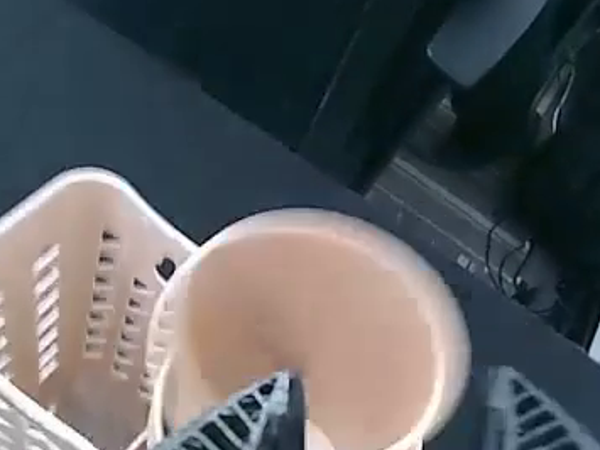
sensor-to-pixel (244, 124) distance: 19.1 inches
sensor-to-pixel (132, 378) distance: 14.0 inches
sensor-to-pixel (90, 32) distance: 19.4 inches
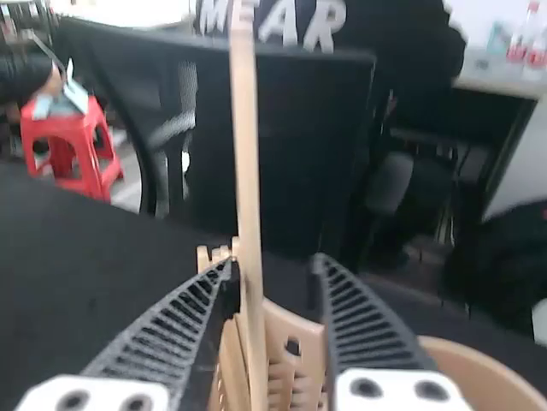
sensor-to-red stool at (81, 138) distance: 56.7 inches
sensor-to-pixel (151, 341) distance: 3.5 inches
sensor-to-pixel (45, 30) distance: 68.7 inches
